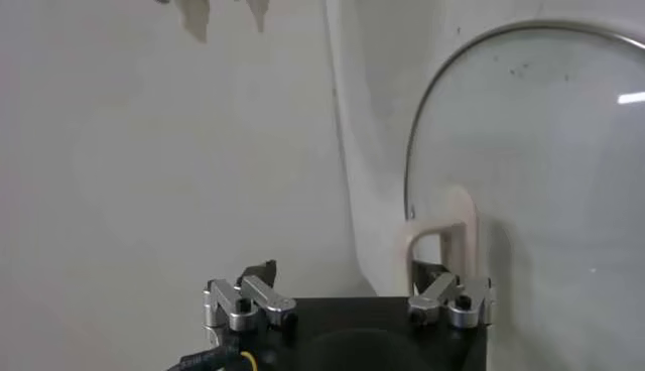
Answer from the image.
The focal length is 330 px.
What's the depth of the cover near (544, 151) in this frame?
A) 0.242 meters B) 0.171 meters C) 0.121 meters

B

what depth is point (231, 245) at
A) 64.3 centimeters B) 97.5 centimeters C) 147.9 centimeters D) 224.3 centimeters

A

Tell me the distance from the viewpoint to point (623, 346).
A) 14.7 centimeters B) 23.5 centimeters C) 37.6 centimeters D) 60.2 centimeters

A

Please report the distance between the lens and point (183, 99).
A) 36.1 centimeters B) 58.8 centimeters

B

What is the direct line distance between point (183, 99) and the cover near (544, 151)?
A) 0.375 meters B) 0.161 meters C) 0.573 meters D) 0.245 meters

C

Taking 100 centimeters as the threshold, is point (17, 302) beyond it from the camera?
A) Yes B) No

B

